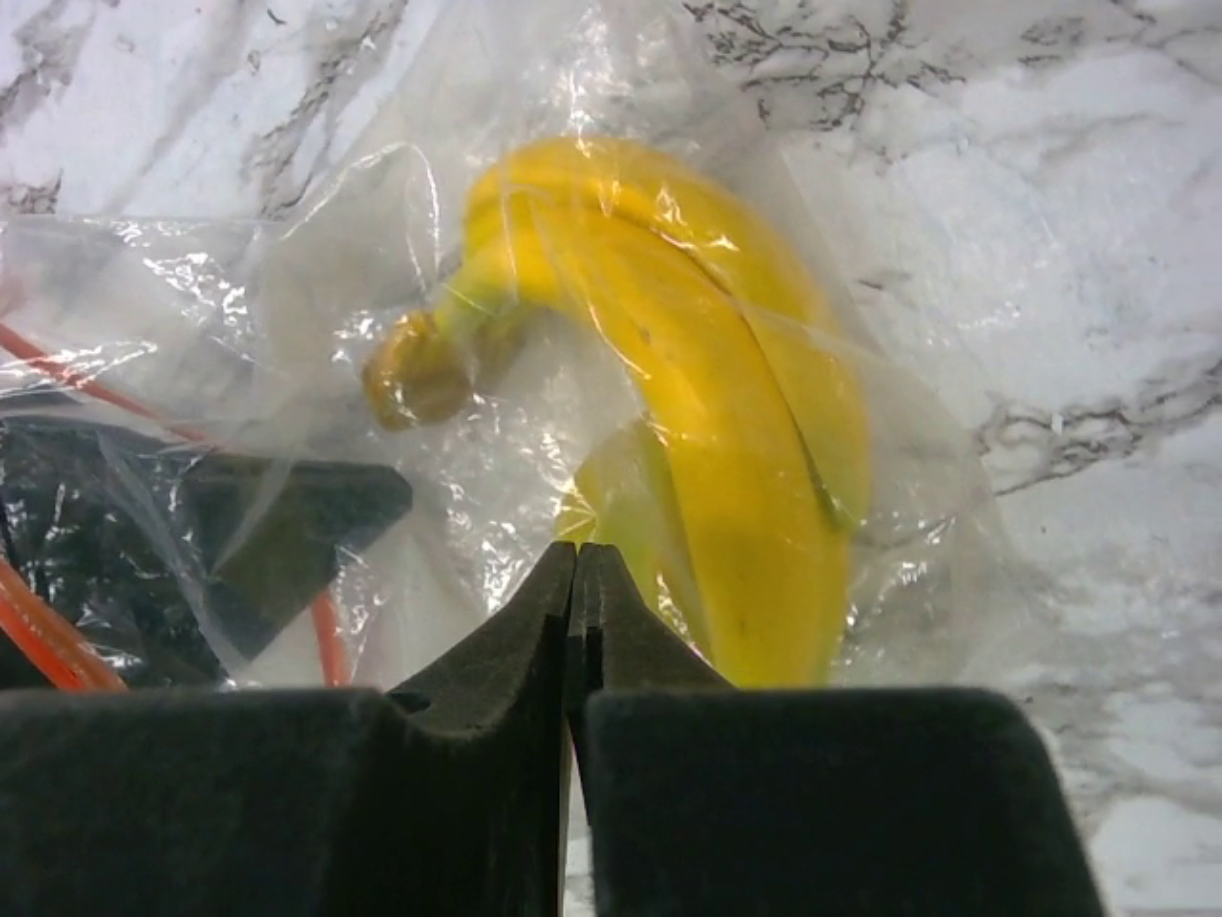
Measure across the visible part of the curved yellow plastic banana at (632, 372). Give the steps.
True size ≈ 13.0 cm
Edges: (512, 226), (841, 625)
Size in pixels = √((841 − 512)² + (625 − 226)²) = 517 px
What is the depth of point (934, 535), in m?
0.217
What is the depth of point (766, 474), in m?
0.170
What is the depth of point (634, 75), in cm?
23.8
